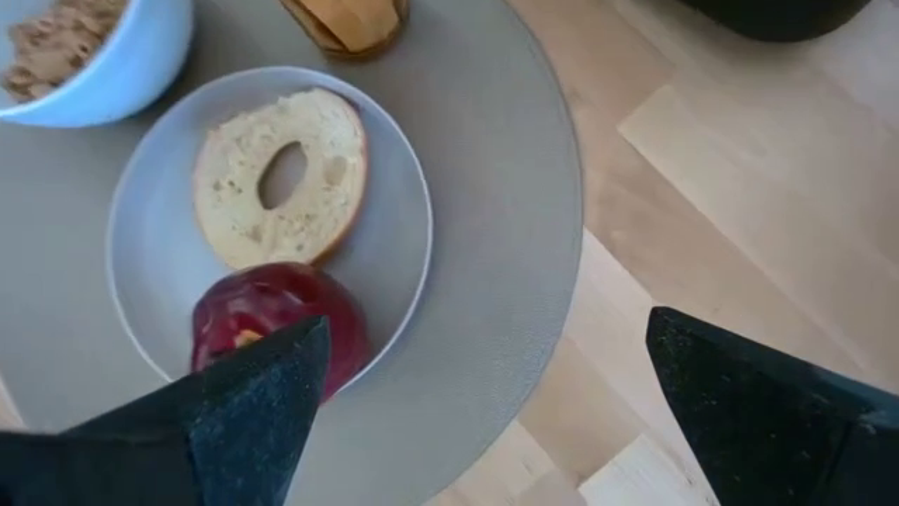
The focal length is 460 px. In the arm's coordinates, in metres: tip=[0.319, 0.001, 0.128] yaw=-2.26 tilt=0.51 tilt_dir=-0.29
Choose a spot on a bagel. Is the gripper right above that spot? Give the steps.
Bagel: at (291, 232)
Going straight down, the gripper lands at: (524, 317)
Error right in the image: about -0.122 m
Error up in the image: about 0.044 m
Image right, in the arm's axes = (cos(yaw), sin(yaw)) = (cos(-2.26), sin(-2.26)) = (-0.636, -0.772)
Image up, in the arm's axes = (-sin(yaw), cos(yaw)) = (0.772, -0.636)
Move = error right * image right + error up * image up = -0.122 * (-0.636, -0.772) + 0.044 * (0.772, -0.636) = (0.112, 0.066) m
Goal = tip + move = (0.319, 0.001) + (0.112, 0.066) = (0.431, 0.067) m
Distance to move = sqrt(0.112^2 + 0.066^2) = 0.130 m
Lined up (within 0.02 m)? 0.130 >= 0.02, so no
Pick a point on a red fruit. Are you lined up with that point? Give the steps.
Red fruit: at (273, 294)
Going straight down, the gripper lands at: (524, 317)
Error right in the image: about -0.094 m
Error up in the image: about 0.010 m
Image right, in the arm's axes = (cos(yaw), sin(yaw)) = (cos(-2.26), sin(-2.26)) = (-0.636, -0.772)
Image up, in the arm's axes = (-sin(yaw), cos(yaw)) = (0.772, -0.636)
Move = error right * image right + error up * image up = -0.094 * (-0.636, -0.772) + 0.010 * (0.772, -0.636) = (0.068, 0.066) m
Goal = tip + move = (0.319, 0.001) + (0.068, 0.066) = (0.387, 0.067) m
Distance to move = sqrt(0.068^2 + 0.066^2) = 0.095 m
Lined up (within 0.02 m)? 0.095 >= 0.02, so no
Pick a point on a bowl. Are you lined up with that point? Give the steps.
Bowl: at (129, 72)
Going straight down, the gripper lands at: (524, 317)
Error right in the image: about -0.193 m
Error up in the image: about 0.122 m
Image right, in the arm's axes = (cos(yaw), sin(yaw)) = (cos(-2.26), sin(-2.26)) = (-0.636, -0.772)
Image up, in the arm's axes = (-sin(yaw), cos(yaw)) = (0.772, -0.636)
Move = error right * image right + error up * image up = -0.193 * (-0.636, -0.772) + 0.122 * (0.772, -0.636) = (0.217, 0.071) m
Goal = tip + move = (0.319, 0.001) + (0.217, 0.071) = (0.536, 0.072) m
Distance to move = sqrt(0.217^2 + 0.071^2) = 0.228 m
Lined up (within 0.02 m)? 0.228 >= 0.02, so no
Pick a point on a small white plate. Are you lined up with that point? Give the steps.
Small white plate: at (163, 266)
Going straight down, the gripper lands at: (524, 317)
Error right in the image: about -0.213 m
Error up in the image: about 0.028 m
Image right, in the arm's axes = (cos(yaw), sin(yaw)) = (cos(-2.26), sin(-2.26)) = (-0.636, -0.772)
Image up, in the arm's axes = (-sin(yaw), cos(yaw)) = (0.772, -0.636)
Move = error right * image right + error up * image up = -0.213 * (-0.636, -0.772) + 0.028 * (0.772, -0.636) = (0.157, 0.147) m
Goal = tip + move = (0.319, 0.001) + (0.157, 0.147) = (0.476, 0.148) m
Distance to move = sqrt(0.157^2 + 0.147^2) = 0.215 m
Lined up (within 0.02 m)? 0.215 >= 0.02, so no
